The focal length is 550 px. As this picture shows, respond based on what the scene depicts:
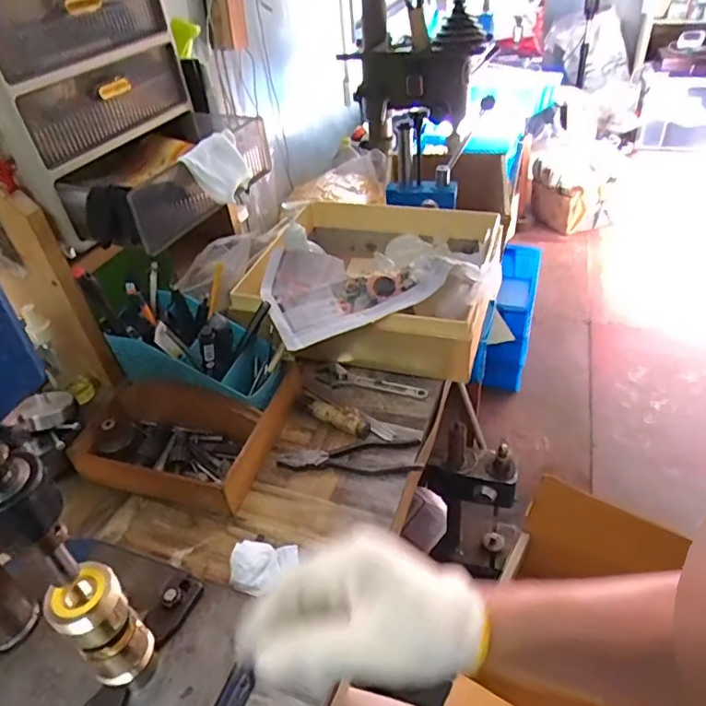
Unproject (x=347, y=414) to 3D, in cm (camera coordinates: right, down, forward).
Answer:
(-0.6, 7.0, 63.1)

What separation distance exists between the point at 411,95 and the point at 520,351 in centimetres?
77.3

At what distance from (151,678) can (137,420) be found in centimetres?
31.6

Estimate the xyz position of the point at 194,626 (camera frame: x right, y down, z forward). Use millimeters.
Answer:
(-124, 213, 428)

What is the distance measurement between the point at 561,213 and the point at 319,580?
2.298 m

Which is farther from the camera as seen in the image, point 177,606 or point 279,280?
point 279,280

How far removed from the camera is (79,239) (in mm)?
619

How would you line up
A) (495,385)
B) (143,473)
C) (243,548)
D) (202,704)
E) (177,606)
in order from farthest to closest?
(495,385)
(143,473)
(243,548)
(177,606)
(202,704)

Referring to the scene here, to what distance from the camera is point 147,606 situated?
1.448ft

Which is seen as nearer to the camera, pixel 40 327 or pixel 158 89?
pixel 40 327

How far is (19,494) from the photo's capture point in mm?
273

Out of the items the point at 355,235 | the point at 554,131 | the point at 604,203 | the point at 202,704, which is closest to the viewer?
the point at 202,704

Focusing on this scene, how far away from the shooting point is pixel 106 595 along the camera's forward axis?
0.349 m

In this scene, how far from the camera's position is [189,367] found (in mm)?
595

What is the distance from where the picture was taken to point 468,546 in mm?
1241

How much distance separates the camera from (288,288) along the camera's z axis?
27.74 inches

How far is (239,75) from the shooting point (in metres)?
1.279

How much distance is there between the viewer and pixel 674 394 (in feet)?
5.493

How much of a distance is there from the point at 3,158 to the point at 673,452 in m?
1.584

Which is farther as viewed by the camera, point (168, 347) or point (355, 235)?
point (355, 235)

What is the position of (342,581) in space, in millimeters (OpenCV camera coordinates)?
(-6, 139, 335)

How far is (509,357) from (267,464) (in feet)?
3.744

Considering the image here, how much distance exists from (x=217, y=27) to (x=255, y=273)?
0.750 metres
